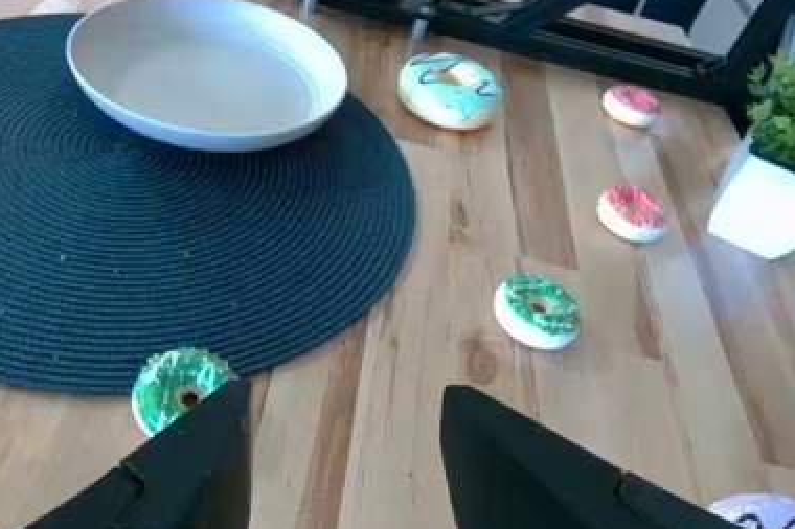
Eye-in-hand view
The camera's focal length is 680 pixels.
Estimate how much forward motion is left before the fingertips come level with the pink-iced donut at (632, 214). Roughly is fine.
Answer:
38 cm.
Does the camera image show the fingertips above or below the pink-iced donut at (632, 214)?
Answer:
Below.
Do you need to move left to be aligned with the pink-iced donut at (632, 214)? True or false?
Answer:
False.
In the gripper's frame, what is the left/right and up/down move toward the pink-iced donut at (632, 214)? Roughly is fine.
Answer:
22 cm right, then 5 cm down.
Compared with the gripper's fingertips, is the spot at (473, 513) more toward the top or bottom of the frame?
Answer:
Bottom.
